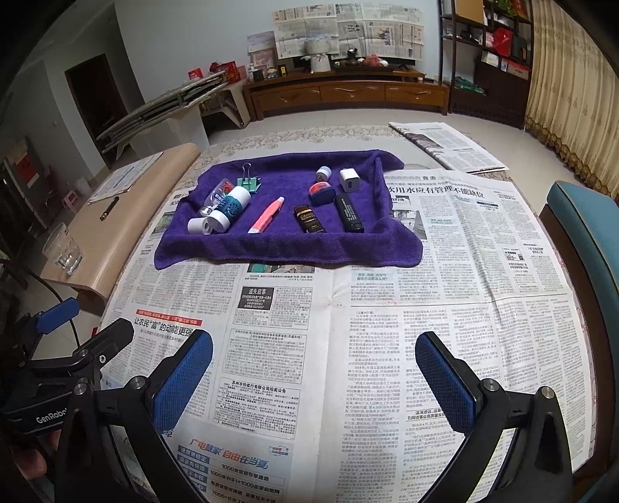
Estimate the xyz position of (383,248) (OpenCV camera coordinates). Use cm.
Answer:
(7.9, -1.7, 26.1)

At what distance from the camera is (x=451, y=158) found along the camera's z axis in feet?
1.302

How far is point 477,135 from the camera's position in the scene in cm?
135.1

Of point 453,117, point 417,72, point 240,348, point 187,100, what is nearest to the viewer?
point 240,348

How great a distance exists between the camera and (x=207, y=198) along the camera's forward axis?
0.347 meters

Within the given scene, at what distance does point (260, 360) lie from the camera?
8.84 inches

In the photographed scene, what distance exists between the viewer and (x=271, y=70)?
1.539 meters

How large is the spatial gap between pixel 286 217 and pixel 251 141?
1.198 feet

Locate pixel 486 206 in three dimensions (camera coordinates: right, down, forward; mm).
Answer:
(286, -97, 312)

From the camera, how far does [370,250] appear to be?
262 mm

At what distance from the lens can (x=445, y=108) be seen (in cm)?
154.2

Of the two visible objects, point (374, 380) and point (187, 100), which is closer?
point (374, 380)

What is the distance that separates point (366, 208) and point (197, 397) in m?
0.322

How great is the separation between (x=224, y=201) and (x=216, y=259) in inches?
3.55

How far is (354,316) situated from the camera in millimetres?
241

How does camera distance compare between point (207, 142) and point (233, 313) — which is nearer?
point (233, 313)

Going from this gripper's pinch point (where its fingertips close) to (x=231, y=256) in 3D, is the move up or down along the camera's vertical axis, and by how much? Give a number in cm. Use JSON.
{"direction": "up", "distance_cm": 4.7}

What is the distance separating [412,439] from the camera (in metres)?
0.157

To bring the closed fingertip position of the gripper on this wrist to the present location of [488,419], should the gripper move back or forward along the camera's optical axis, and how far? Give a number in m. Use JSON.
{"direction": "back", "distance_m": 0.083}

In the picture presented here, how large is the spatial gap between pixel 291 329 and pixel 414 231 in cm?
20.2

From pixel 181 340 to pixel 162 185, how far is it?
0.393m

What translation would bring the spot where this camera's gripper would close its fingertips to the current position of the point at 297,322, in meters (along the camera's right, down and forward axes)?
(-0.019, 0.024, 0.115)

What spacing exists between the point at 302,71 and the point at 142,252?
2030 mm

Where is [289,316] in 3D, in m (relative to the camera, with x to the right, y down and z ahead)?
(-0.026, 0.055, 0.250)

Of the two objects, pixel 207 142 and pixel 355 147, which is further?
pixel 207 142

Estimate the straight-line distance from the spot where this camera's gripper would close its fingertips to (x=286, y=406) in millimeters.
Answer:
118

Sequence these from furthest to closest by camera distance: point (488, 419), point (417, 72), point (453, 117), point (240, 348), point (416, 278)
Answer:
point (453, 117), point (417, 72), point (416, 278), point (240, 348), point (488, 419)
